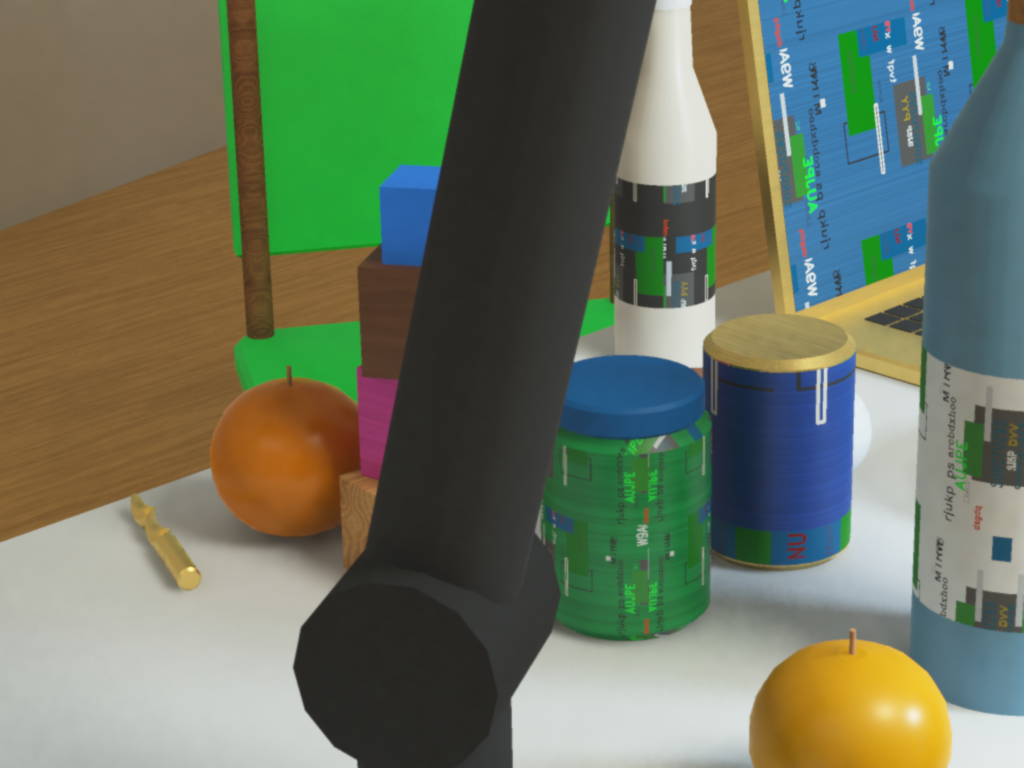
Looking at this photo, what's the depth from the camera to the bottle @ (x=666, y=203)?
144.0 cm.
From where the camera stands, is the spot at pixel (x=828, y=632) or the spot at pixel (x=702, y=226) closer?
The spot at pixel (x=828, y=632).
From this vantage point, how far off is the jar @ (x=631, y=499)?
111.8 cm.
